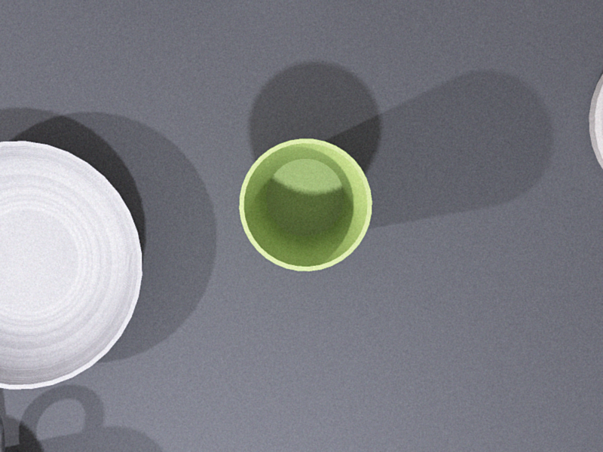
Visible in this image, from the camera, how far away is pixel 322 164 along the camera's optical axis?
139.2 cm

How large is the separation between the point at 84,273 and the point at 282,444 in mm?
196

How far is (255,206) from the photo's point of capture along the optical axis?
4.396 feet

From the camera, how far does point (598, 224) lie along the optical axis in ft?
4.590

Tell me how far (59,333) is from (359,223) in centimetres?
25.0

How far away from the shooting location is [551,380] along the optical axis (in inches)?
55.37

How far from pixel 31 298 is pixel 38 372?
0.061 m

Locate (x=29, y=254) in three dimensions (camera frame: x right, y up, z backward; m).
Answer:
(-0.201, -0.021, -1.396)

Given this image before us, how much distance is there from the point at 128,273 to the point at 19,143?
123 mm

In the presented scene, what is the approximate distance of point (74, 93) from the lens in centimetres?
139.2

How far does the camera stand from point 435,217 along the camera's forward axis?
1398 mm

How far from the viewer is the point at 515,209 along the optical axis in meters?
1.398

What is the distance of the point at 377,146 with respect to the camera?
54.93 inches

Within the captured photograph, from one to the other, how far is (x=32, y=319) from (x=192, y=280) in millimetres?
122

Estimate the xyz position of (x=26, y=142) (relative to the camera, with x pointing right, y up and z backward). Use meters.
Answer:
(-0.197, 0.060, -1.344)

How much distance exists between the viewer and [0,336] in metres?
1.391

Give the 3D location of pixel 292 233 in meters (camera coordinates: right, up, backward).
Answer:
(-0.006, -0.005, -1.395)
